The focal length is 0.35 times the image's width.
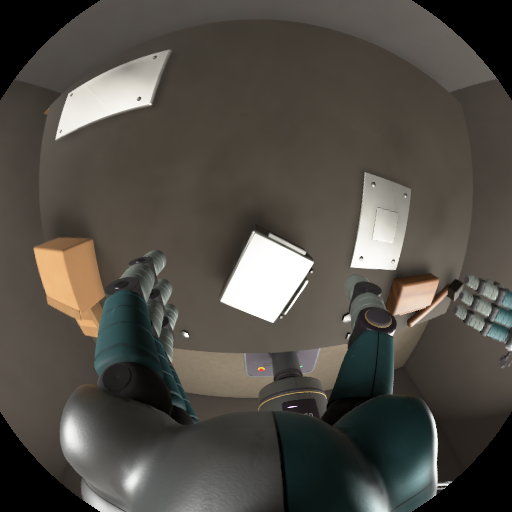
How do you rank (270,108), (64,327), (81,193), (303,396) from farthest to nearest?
(64,327) > (303,396) > (81,193) > (270,108)

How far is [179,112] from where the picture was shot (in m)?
0.27

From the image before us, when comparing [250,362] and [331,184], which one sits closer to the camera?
[331,184]

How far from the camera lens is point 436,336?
126.5cm

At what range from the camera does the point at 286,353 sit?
3.158ft

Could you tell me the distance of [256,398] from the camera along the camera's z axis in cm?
172.7

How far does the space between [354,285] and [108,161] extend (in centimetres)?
54.4

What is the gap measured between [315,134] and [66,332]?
266.4 centimetres

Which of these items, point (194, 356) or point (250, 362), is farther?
point (194, 356)

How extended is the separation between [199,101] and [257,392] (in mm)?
2391

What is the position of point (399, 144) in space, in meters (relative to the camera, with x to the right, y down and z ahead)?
(0.353, -0.274, 0.283)

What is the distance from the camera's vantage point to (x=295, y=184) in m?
0.33

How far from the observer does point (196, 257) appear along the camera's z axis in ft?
1.22

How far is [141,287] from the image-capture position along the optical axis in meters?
0.11

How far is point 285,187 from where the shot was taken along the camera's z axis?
0.33 m

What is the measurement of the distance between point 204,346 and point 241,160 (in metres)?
0.48

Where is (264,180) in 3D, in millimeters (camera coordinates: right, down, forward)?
(16, -144, 323)

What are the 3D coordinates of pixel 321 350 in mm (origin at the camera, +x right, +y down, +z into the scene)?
(616, 889, 1463)

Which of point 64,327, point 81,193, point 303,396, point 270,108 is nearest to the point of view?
point 270,108

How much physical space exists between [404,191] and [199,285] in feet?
1.78

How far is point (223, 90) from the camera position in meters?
0.26

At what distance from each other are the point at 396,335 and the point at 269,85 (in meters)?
2.36

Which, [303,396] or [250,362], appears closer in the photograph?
[303,396]
